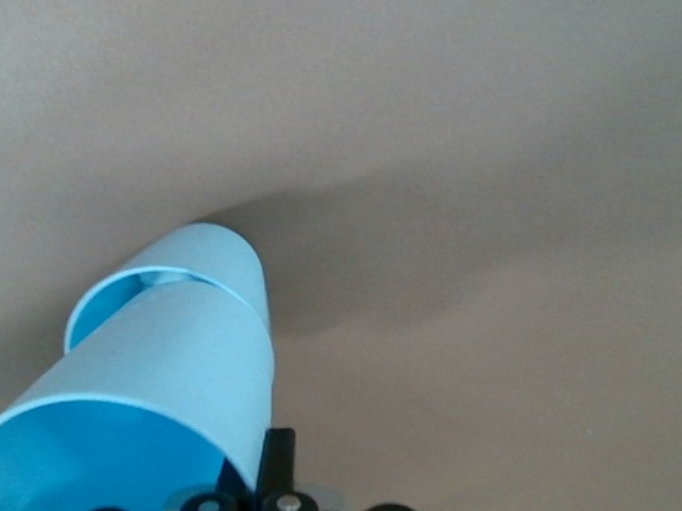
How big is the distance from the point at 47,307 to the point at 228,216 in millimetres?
106

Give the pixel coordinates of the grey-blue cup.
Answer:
[182, 278]

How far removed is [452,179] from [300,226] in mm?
76

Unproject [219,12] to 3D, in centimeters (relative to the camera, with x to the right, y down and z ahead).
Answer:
(-5.3, -10.5, 24.1)

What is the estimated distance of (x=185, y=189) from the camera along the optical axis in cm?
26.6

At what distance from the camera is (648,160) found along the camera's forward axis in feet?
0.91

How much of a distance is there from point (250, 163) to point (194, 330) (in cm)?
12.4

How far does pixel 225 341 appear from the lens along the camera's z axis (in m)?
0.17

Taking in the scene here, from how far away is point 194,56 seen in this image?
0.805 ft

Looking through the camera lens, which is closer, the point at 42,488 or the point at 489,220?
the point at 42,488

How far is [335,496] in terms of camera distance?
332mm

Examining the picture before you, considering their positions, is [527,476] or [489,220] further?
[527,476]

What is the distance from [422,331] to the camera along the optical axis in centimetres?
30.5

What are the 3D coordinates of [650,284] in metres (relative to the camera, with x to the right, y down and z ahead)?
(0.157, 0.015, 0.300)

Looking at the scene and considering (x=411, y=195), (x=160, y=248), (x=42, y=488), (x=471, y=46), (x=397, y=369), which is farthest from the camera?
(x=397, y=369)

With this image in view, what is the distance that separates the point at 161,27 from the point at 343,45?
3.12 inches

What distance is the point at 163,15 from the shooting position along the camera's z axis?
0.780 feet

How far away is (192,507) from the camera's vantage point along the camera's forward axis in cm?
11.5

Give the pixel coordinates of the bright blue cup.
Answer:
(143, 408)
